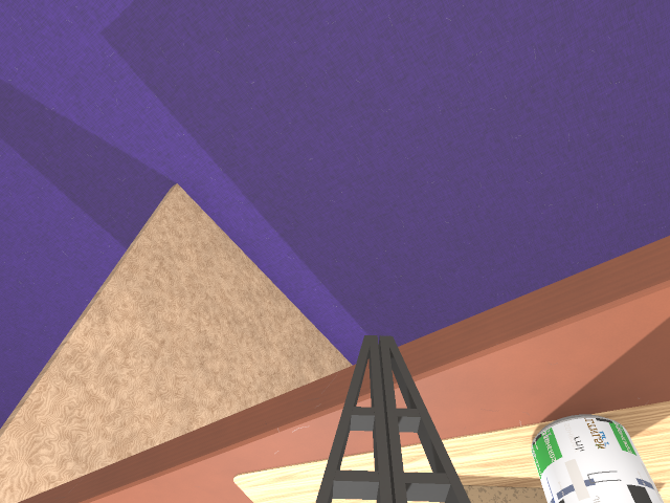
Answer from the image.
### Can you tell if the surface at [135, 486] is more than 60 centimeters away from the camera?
No

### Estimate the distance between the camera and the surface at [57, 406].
Roughly 60.6 centimeters

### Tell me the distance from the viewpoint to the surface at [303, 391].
Roughly 29.4 centimeters

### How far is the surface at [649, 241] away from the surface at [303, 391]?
Roughly 110.5 centimeters

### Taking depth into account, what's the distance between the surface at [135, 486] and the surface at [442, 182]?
Roughly 84.9 centimeters

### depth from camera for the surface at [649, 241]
Roughly 108.2 centimeters

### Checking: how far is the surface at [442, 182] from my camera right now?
Roughly 101.8 centimeters

